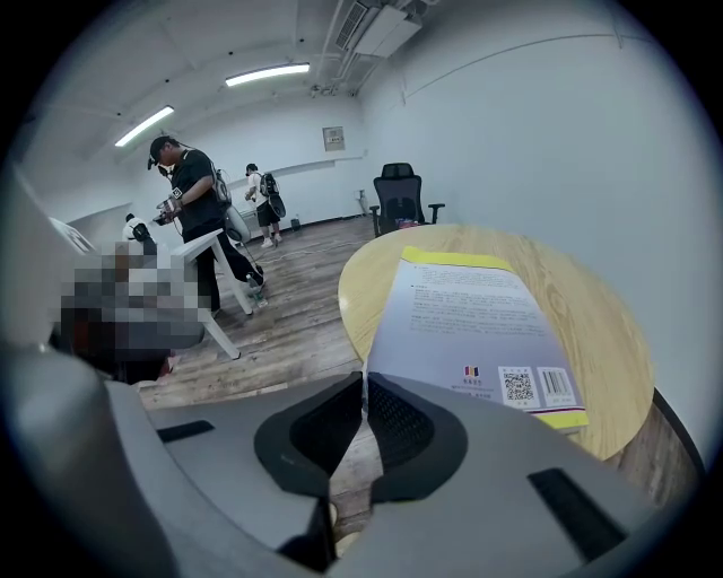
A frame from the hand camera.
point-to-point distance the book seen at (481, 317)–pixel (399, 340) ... 9 cm
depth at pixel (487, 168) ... 119 cm
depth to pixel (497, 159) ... 106 cm
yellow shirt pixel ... yellow shirt not found
